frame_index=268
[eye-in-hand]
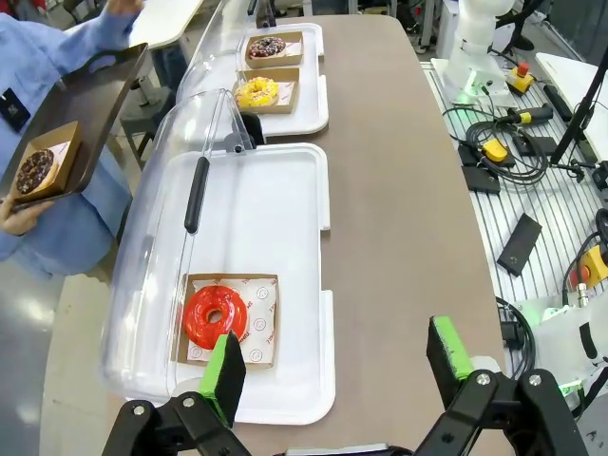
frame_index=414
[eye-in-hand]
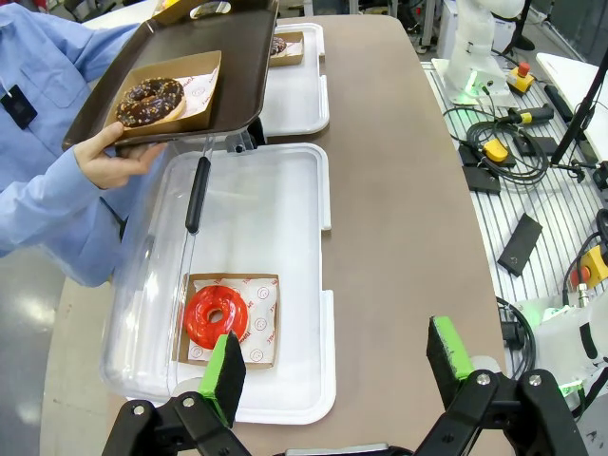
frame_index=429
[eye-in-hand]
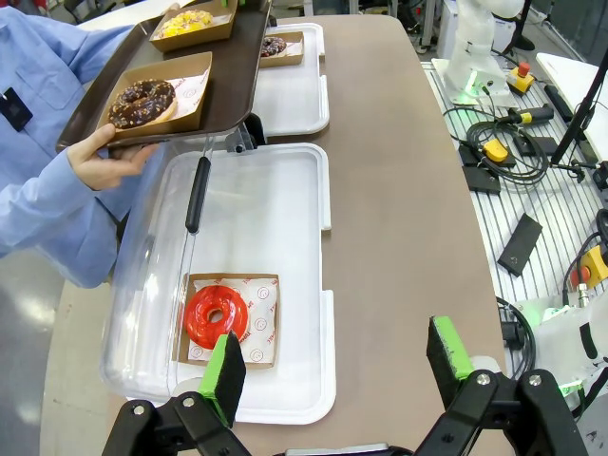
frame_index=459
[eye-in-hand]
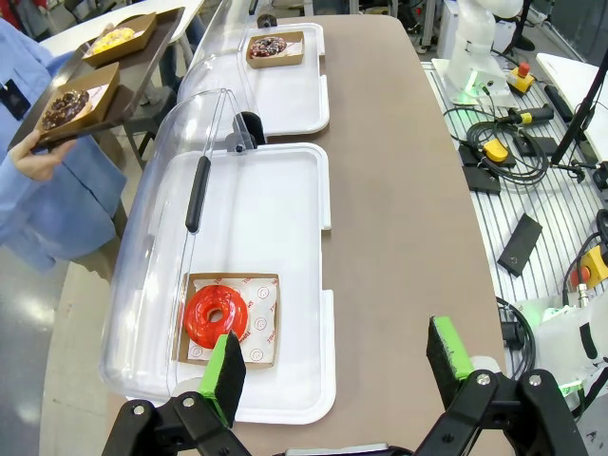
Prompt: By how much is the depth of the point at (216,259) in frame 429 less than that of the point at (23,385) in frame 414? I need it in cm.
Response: 68.4 centimetres

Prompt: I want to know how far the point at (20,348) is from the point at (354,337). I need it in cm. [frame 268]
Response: about 184.8 centimetres

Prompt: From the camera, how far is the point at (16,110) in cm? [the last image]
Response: about 44.1 centimetres

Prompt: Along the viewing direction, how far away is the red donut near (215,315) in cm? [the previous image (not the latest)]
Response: about 46.3 centimetres

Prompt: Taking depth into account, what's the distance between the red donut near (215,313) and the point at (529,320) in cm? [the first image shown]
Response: about 57.0 centimetres

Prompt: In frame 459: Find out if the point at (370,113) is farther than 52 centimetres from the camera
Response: yes

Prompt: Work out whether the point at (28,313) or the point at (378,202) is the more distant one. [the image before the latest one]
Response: the point at (28,313)

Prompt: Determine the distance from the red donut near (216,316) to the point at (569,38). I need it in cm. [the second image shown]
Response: about 375.1 centimetres

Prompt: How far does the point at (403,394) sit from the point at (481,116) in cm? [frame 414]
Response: about 79.0 centimetres

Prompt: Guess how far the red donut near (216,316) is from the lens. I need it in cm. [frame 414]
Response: about 46.2 centimetres

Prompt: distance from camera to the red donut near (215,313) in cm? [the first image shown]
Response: about 46.2 centimetres

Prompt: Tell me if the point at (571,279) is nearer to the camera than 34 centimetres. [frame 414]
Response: no

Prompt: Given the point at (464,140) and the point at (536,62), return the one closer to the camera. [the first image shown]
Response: the point at (464,140)

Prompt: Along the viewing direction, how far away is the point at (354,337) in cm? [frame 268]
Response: about 45.5 centimetres

